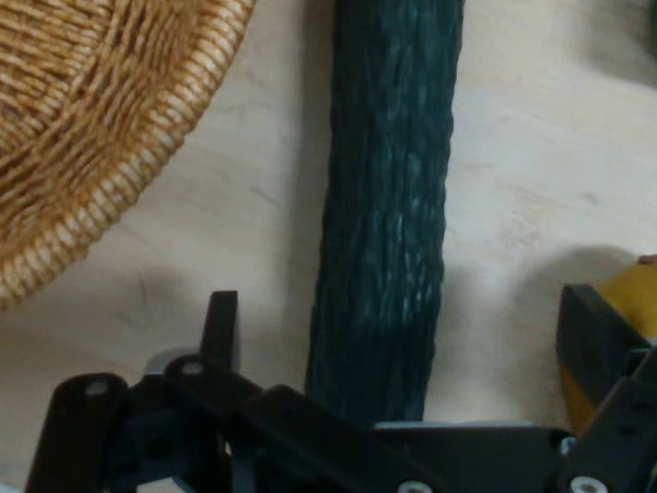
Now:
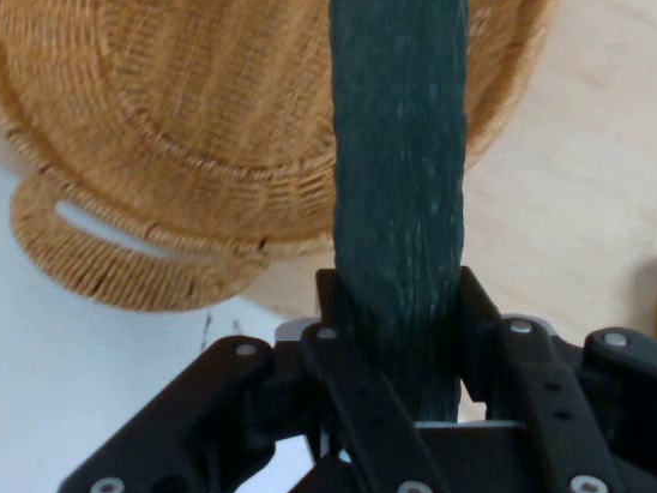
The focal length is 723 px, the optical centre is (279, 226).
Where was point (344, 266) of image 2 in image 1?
moved
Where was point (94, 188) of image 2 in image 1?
out of view
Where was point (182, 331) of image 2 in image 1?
out of view
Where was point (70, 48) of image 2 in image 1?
out of view
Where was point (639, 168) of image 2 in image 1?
[496, 123]
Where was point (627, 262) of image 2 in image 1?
[496, 273]
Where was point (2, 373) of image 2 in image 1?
out of view
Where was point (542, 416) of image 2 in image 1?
on the gripper
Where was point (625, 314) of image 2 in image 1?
[504, 358]
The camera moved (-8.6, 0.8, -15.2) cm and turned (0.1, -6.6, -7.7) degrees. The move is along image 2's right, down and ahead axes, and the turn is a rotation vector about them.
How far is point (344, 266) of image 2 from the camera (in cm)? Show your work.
In image 1: it moved, so can't triangulate
Estimated depth ≈ 17.9 cm
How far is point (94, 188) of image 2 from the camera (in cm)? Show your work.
In image 1: out of view, so can't triangulate
Estimated depth ≈ 34.6 cm
